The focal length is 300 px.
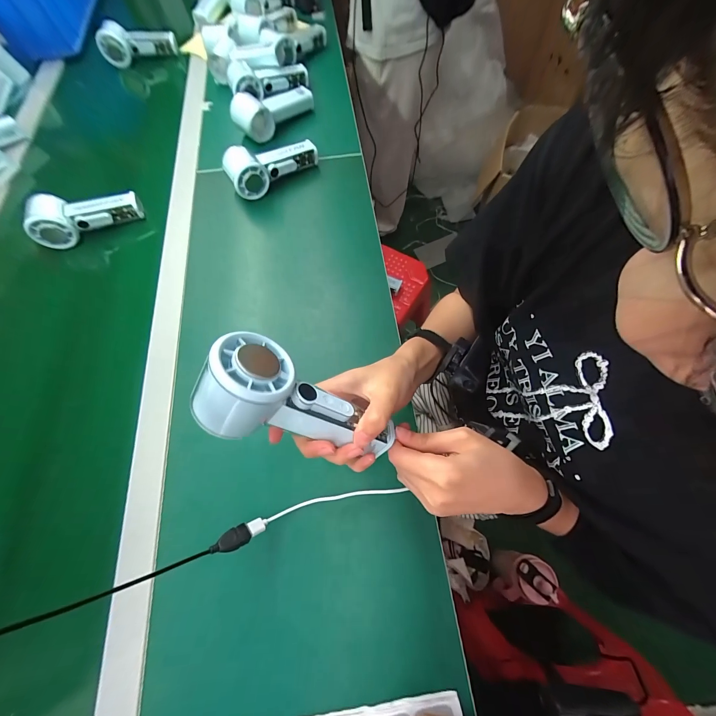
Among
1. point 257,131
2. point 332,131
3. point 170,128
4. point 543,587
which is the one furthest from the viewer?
point 170,128

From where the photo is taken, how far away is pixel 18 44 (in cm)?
72.6

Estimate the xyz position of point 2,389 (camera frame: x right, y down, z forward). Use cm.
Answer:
(-57.9, 5.2, 49.1)

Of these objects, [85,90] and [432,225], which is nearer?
[85,90]

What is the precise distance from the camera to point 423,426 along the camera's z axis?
21.40 inches

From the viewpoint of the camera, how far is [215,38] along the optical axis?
65.0 centimetres

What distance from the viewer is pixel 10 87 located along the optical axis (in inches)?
25.88

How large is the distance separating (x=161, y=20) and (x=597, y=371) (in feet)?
6.38

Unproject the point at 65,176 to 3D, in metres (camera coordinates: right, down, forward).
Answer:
(-0.849, -0.526, 0.875)

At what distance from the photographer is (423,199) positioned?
149.8 centimetres

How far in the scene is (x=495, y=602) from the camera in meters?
0.79

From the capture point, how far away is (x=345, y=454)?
0.24m

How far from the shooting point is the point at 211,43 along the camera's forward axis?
663 mm

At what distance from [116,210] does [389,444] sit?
0.58m

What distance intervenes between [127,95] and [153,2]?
2.603 feet

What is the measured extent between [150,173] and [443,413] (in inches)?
46.88

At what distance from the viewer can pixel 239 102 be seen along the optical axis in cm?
53.9

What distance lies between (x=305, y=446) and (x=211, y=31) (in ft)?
2.98

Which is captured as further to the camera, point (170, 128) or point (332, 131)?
point (170, 128)

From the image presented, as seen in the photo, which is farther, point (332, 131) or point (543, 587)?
point (332, 131)

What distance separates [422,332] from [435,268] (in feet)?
3.71

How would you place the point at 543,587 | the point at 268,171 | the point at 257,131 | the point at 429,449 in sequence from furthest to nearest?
the point at 543,587 → the point at 257,131 → the point at 268,171 → the point at 429,449

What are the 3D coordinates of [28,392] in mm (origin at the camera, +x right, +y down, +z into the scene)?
(-557, 59, 509)
